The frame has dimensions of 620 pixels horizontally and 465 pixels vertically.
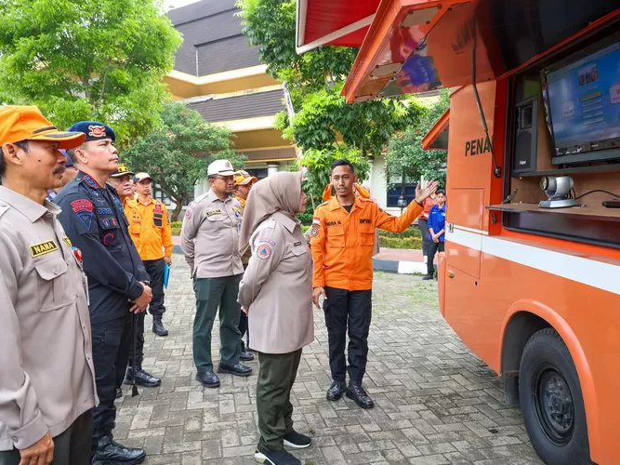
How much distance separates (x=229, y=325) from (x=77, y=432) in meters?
2.51

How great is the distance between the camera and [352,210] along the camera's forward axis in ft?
12.5

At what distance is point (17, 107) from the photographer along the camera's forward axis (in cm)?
171

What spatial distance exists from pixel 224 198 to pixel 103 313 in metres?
2.13

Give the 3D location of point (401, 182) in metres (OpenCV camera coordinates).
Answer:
(3.46, -1.89, 16.73)

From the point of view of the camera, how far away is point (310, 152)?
7528mm

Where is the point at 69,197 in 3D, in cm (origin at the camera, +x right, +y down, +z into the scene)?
(-140, -20, 259)

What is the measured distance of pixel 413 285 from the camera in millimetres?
8922

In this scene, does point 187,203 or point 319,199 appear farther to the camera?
point 187,203

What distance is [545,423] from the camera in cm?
288

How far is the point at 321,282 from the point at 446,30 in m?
2.18

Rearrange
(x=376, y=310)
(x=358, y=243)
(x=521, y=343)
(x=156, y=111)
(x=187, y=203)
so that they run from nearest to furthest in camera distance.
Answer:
(x=521, y=343), (x=358, y=243), (x=376, y=310), (x=156, y=111), (x=187, y=203)

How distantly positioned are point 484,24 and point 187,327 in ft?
16.8

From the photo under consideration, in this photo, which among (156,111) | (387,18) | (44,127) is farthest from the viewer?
(156,111)

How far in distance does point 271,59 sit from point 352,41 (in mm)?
4270

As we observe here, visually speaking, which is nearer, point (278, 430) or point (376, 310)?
point (278, 430)

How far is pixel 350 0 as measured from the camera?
357cm

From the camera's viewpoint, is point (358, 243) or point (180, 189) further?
point (180, 189)

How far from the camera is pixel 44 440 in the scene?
5.06ft

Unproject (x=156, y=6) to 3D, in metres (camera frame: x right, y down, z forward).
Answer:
(-3.66, -5.38, 10.57)

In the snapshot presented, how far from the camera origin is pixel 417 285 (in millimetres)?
8811

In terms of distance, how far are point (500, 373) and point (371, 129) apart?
5617 millimetres

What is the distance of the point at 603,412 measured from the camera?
7.12 feet
